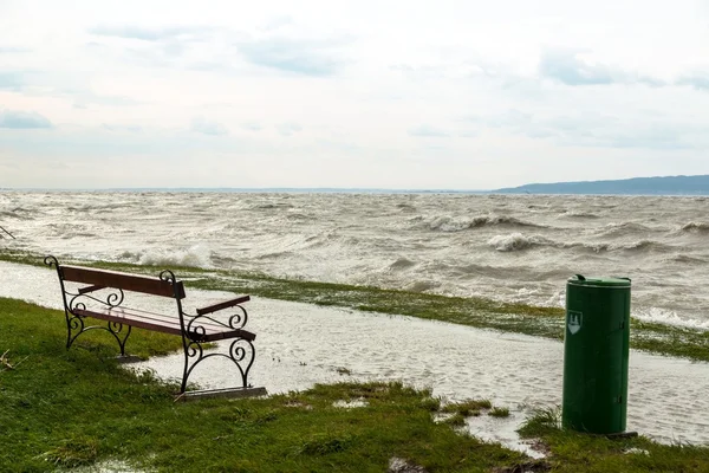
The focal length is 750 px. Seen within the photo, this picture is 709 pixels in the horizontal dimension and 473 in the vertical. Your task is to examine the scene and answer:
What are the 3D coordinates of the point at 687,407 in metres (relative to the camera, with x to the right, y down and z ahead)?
(3.49, 1.79, 7.86)

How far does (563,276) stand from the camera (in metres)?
25.3

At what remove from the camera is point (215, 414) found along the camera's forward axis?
6.79 m

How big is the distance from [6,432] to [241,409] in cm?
197

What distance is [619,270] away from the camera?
27.7 metres

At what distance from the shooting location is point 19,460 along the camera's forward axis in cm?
566

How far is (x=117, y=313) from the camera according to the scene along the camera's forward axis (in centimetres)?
881

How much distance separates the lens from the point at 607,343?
20.1 ft

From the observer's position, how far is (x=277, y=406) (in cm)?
721

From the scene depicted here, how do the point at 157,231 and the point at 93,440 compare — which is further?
the point at 157,231

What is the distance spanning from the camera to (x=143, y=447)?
5.93m

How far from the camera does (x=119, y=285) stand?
8164 mm

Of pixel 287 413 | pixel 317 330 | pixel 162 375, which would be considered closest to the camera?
pixel 287 413

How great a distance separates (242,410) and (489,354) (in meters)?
4.92

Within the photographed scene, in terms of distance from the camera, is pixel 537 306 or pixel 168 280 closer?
pixel 168 280

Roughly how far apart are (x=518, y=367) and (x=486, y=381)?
3.87 feet

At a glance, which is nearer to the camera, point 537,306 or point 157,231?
point 537,306

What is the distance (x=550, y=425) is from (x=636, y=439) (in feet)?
2.40

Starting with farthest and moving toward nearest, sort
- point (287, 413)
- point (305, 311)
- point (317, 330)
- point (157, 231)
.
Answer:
point (157, 231)
point (305, 311)
point (317, 330)
point (287, 413)

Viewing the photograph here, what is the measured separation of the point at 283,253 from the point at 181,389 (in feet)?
81.7

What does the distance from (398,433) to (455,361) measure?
4153 mm

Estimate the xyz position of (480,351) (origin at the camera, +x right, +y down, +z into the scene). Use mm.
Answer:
(1844, 1688, 10969)

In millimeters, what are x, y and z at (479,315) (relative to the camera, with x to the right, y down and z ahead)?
(2478, 1562, 14883)
